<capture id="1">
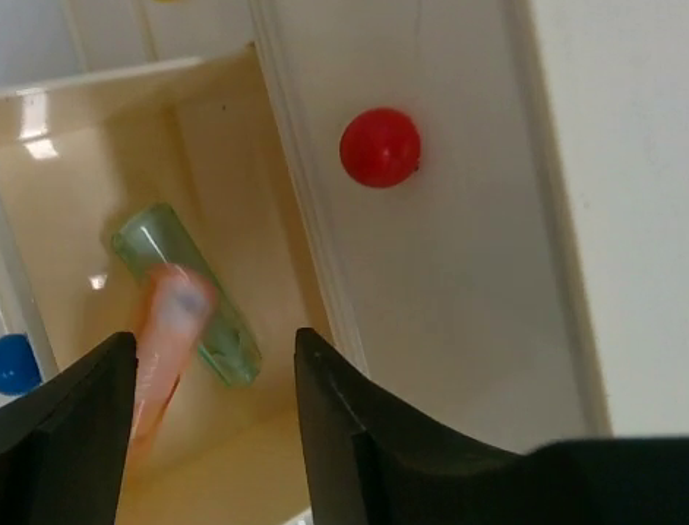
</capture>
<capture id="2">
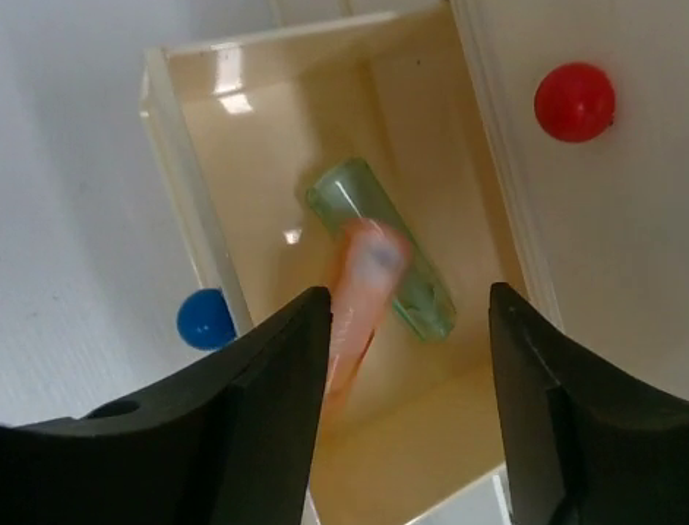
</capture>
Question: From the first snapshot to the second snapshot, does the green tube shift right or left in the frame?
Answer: right

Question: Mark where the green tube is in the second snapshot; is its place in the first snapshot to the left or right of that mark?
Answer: left

